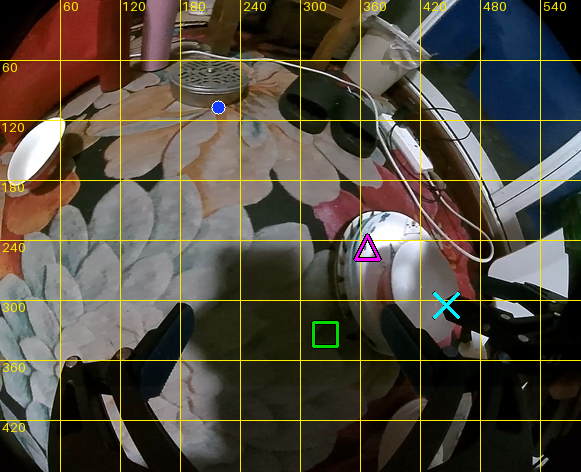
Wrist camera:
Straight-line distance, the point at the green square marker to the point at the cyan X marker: 0.147 metres.
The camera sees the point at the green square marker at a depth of 0.235 metres.
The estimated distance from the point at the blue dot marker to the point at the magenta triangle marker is 0.308 metres.
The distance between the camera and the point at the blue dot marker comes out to 0.300 metres.
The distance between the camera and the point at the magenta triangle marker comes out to 0.268 metres.
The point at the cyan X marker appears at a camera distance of 0.121 metres.
